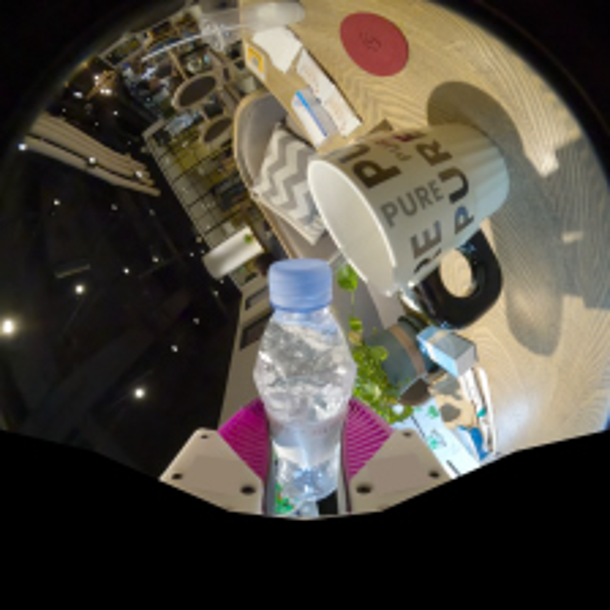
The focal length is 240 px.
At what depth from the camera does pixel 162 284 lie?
152.62 inches

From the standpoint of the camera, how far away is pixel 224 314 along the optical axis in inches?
207.48

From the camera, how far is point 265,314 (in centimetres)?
464.8

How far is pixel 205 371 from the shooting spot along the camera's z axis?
355.4 centimetres

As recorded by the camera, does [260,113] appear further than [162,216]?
No

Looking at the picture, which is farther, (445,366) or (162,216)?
(162,216)

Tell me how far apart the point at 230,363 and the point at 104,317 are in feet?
6.681

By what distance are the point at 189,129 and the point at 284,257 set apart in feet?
18.557

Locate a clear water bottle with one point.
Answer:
(303, 382)

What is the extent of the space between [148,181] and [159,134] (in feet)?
5.405

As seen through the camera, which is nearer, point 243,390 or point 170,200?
point 243,390

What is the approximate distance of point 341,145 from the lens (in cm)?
30.6

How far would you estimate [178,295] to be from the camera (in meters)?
4.257

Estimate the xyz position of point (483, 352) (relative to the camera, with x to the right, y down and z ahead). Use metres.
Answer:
(0.241, 0.067, 0.252)

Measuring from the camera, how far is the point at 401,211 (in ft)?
0.291

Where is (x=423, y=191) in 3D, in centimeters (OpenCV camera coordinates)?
(5.2, -5.0, 8.8)

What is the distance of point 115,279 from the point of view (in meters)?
2.547

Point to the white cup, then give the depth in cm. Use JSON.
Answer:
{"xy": [409, 197], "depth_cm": 8.8}

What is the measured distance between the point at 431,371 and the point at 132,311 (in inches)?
141.56
